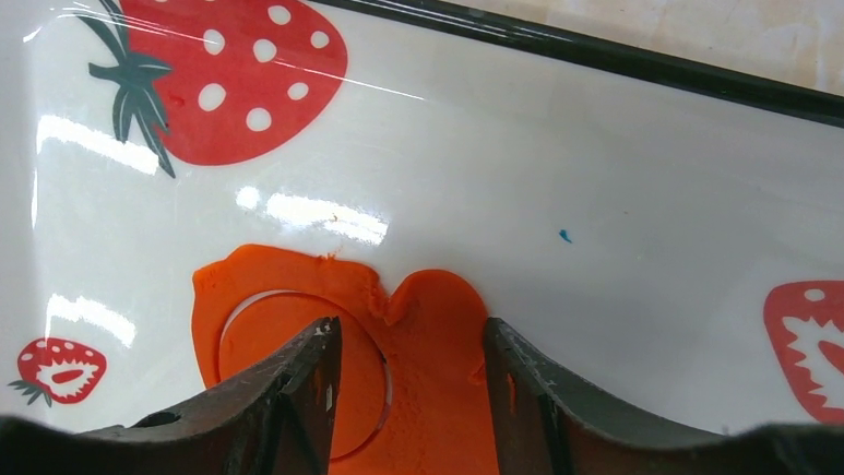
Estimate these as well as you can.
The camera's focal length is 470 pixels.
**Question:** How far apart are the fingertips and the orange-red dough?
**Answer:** 0.4 cm

